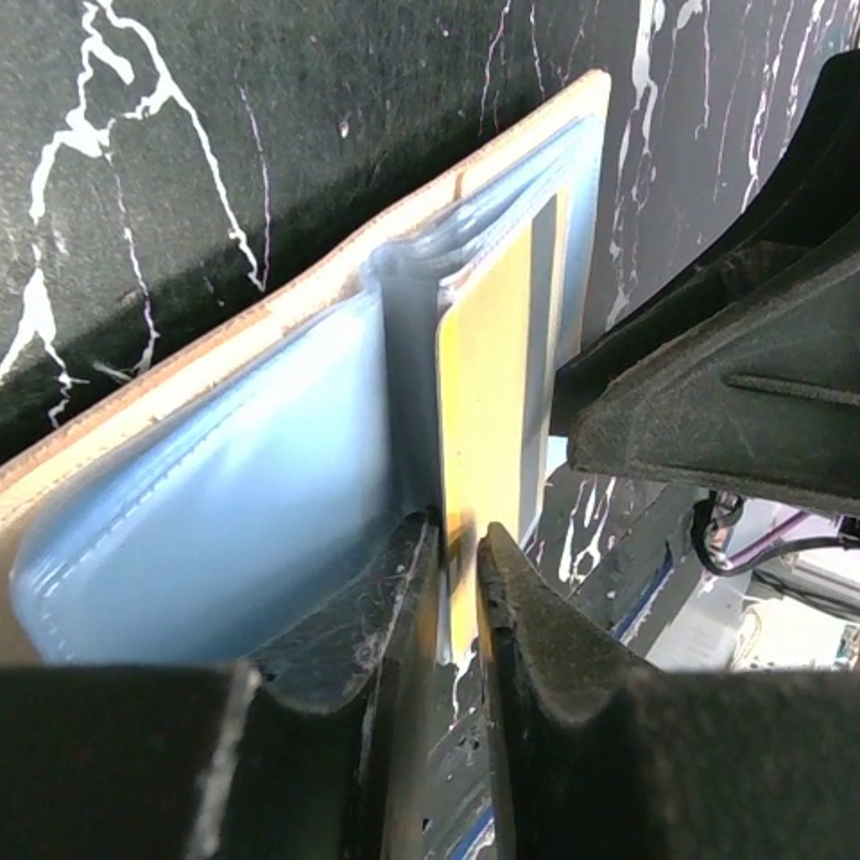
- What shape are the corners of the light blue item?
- Rounded
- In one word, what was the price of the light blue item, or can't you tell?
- Unknown
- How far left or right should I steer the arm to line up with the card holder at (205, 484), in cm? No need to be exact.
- Left 3 cm.
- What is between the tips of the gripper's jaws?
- A yellow card
